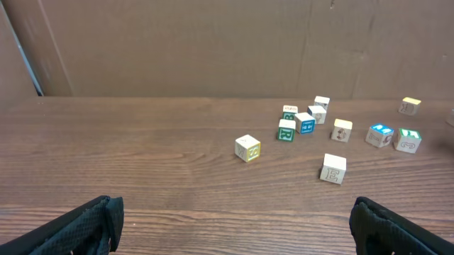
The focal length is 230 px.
(1) Quick one: left or right to back the gripper off from the butterfly cube at (x=379, y=137)?
Solution: Left
(2) Assuming the fingertips can cover 10 cm in a straight line, is the white printed cube at (x=335, y=162) close enough for them to reach? Yes or no?
Solution: No
(3) Does forward motion of 60 cm put the gripper's fingertips on the far side of the point level with the butterfly cube at (x=379, y=137)? Yes or no?
Solution: Yes
